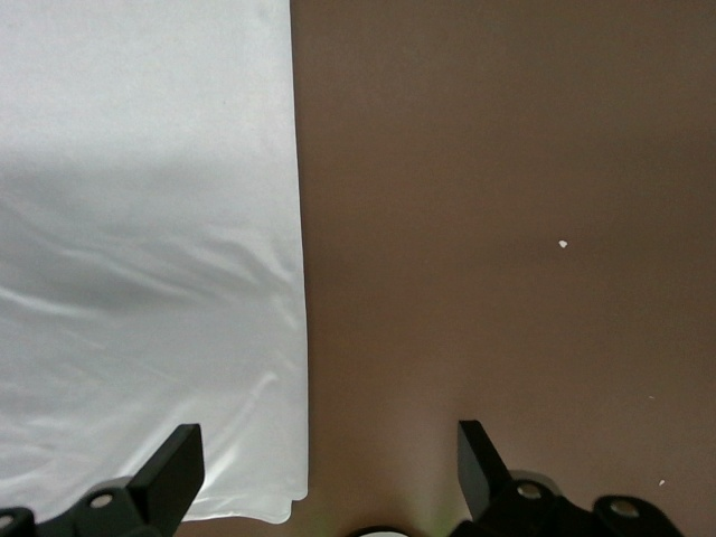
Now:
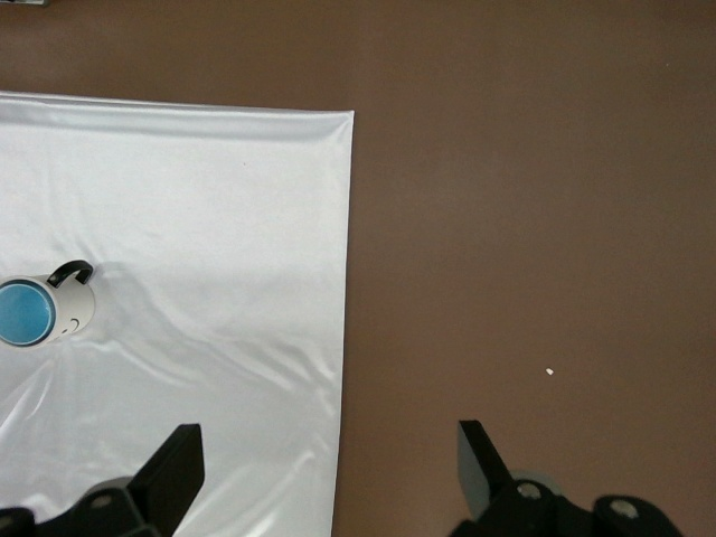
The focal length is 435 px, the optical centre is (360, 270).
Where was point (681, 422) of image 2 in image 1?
[699, 288]
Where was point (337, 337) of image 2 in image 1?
[291, 223]
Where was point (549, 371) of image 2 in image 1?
[565, 245]
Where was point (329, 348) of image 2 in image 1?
[282, 240]
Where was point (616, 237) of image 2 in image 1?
[666, 57]
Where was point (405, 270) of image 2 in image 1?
[382, 118]
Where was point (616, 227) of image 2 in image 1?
[668, 41]
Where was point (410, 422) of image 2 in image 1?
[395, 323]
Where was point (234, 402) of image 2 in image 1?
[157, 325]
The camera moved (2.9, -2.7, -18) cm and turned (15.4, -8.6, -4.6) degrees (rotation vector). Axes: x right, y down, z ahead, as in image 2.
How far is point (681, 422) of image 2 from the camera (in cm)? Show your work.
Same point in image 1: (699, 288)
Lens distortion: small
Without the rotation = (699, 288) rotated by (-15.4, 8.6, 4.6) degrees = (839, 459)
Parallax in x = 839 - 681 = 158 px
Pixels from centre = 839 - 360 = 479 px
Depth = (focal length * move right - pixels from centre * move ahead) / parallax = (435 * 2.9 - 479 * (-18)) / 158 = (1261.5 - (-8622)) / 158 = 9883.5 / 158 = 62.6 cm
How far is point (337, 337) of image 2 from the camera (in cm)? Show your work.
Same point in image 1: (291, 223)
Lens distortion: small
Without the rotation = (291, 223) rotated by (-15.4, 8.6, 4.6) degrees = (356, 338)
Parallax in x = 356 - 337 = 19 px
Pixels from centre = 356 - 360 = -4 px
Depth = (focal length * move right - pixels from centre * move ahead) / parallax = (435 * 2.9 - (-4) * (-18)) / 19 = (1261.5 - 72) / 19 = 1189.5 / 19 = 62.6 cm
